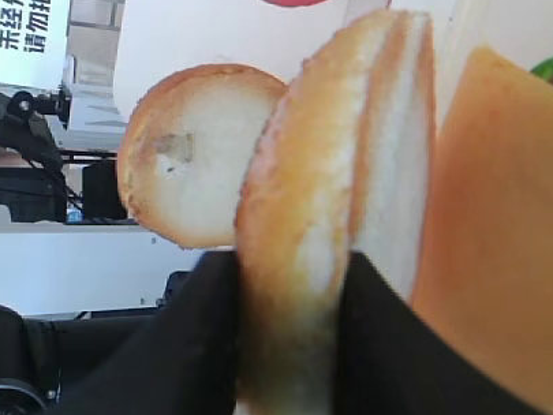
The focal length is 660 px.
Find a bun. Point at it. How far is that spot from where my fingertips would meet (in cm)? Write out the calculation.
Where the fingertips would meet: at (282, 296), depth ≈ 12.2 cm
Bun: at (194, 129), depth ≈ 30.5 cm
Forward = object depth - fingertip depth = 30.5 - 12.2 = 18.3 cm
Right of the fingertips ≈ -4.1 cm
Down from the fingertips ≈ -3.9 cm
Distance = √(forward² + right² + down²) = √(18.3² + (-4.1)² + (-3.9)²) = 19.2 cm
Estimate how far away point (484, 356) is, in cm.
17.1
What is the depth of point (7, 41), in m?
2.883
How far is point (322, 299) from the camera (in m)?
0.104
